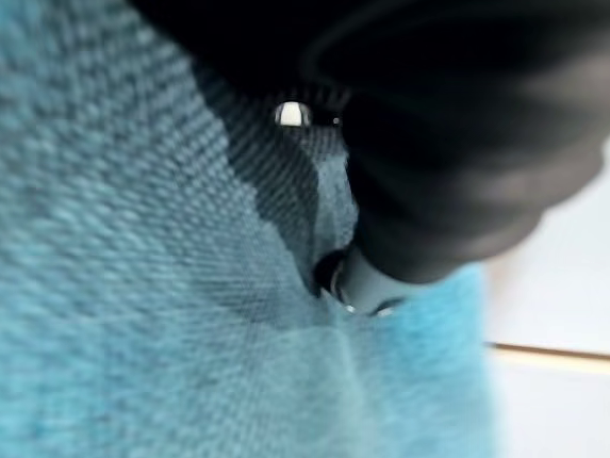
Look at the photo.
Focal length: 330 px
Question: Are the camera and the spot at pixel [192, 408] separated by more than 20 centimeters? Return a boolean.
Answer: false

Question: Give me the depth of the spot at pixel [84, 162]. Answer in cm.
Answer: That's 7 centimeters.

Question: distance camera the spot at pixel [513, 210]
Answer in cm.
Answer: It's about 7 centimeters away.

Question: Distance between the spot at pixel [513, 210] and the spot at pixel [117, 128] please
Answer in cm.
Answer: It's about 8 centimeters.

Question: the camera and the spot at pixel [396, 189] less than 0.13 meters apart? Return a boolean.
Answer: true

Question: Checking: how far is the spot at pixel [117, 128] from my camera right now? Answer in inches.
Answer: The depth is 3 inches.

